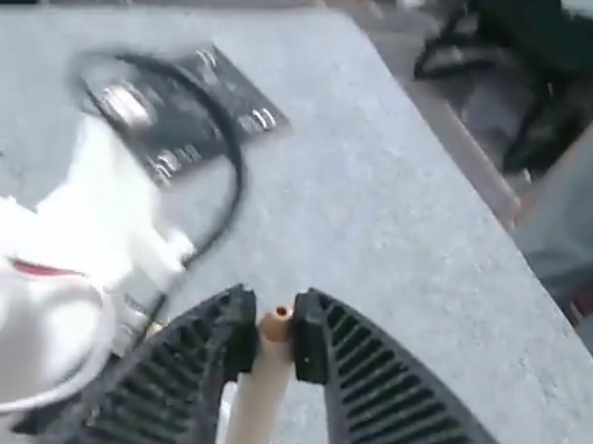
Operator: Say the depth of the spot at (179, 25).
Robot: 0.625m
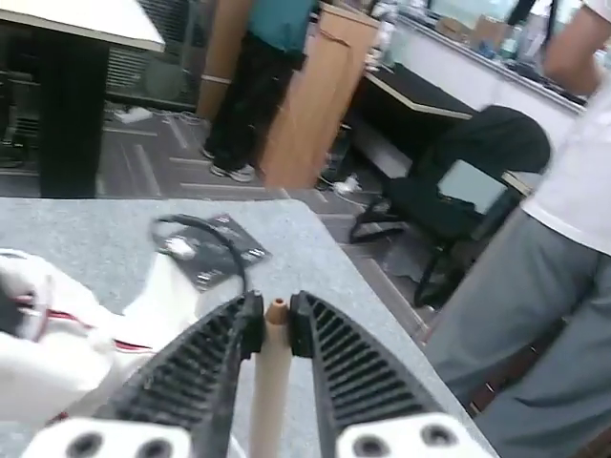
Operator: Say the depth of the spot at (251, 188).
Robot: 1.912m
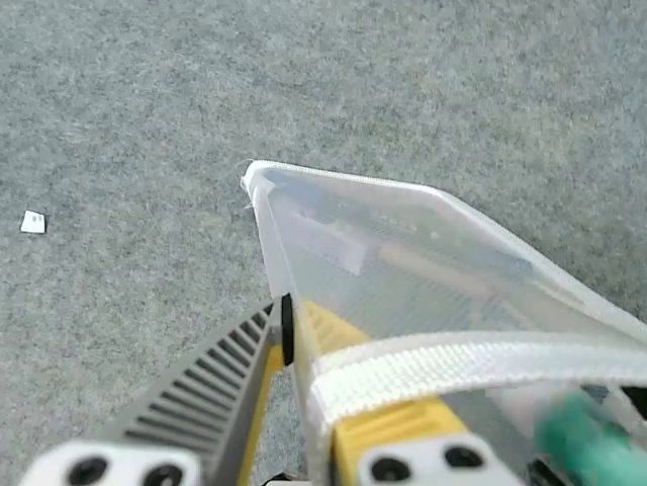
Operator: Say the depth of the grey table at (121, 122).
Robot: 0.296m
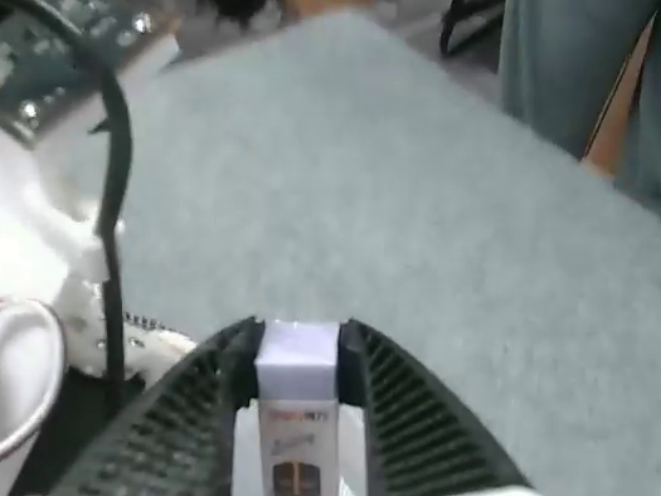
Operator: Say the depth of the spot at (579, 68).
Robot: 0.671m
